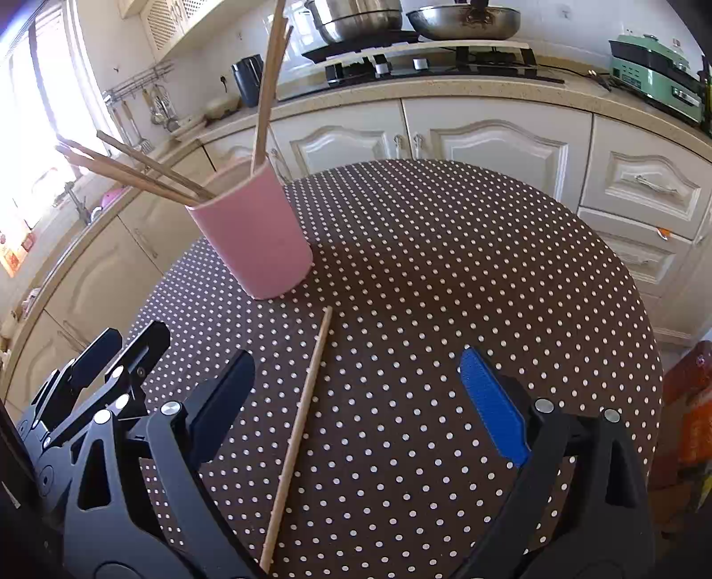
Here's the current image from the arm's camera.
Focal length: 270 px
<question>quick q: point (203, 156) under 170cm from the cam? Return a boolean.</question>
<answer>True</answer>
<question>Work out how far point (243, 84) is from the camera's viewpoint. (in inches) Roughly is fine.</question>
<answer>Depth: 34in.</answer>
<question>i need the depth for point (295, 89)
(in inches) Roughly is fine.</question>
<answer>Close to 38in.</answer>
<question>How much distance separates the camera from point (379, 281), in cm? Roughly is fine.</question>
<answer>About 23cm from the camera.</answer>
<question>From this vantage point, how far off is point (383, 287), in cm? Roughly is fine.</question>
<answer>It's 23cm away.</answer>
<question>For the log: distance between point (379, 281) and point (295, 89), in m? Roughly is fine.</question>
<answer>Looks like 1.11m.</answer>
